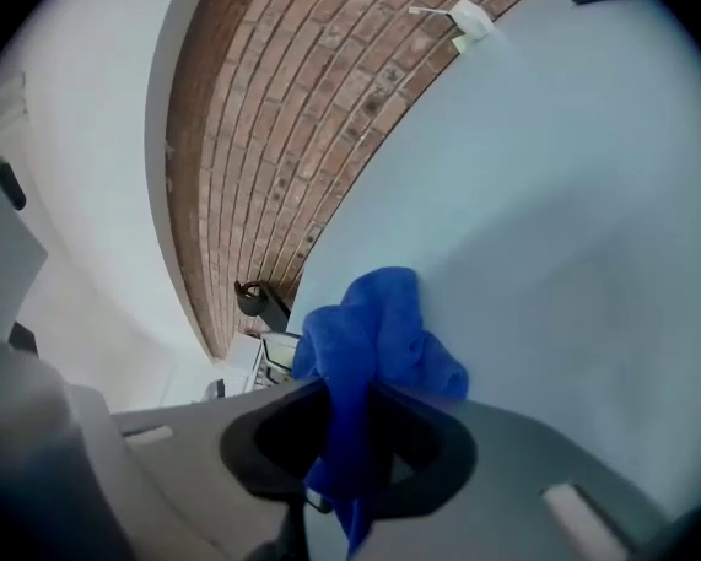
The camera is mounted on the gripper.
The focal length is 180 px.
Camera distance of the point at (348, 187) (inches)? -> Approx. 22.5 inches
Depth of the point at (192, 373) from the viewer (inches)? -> Approx. 96.6 inches
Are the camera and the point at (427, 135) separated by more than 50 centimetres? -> No
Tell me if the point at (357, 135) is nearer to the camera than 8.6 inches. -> No
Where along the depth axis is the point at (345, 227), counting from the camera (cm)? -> Approx. 43.6 centimetres
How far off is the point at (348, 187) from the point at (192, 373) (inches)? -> Approx. 152.3 inches
